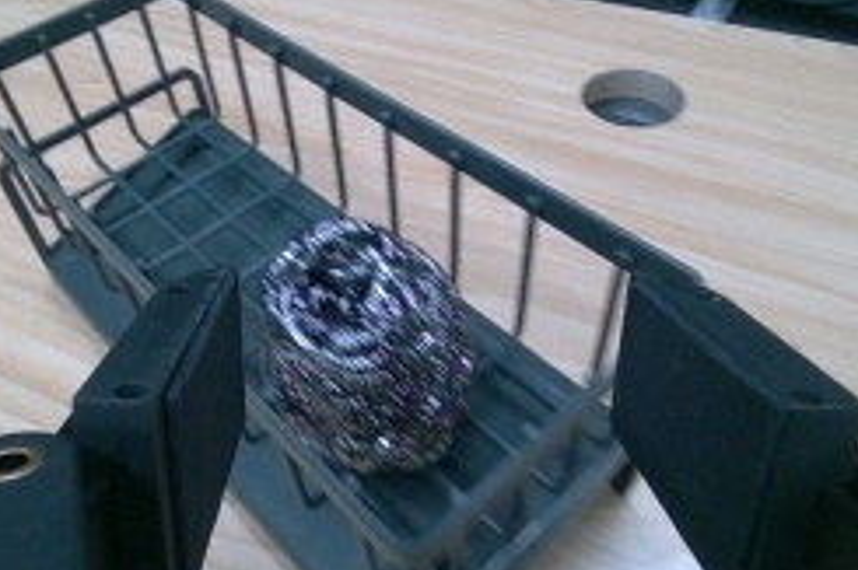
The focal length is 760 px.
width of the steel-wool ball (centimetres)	5.1
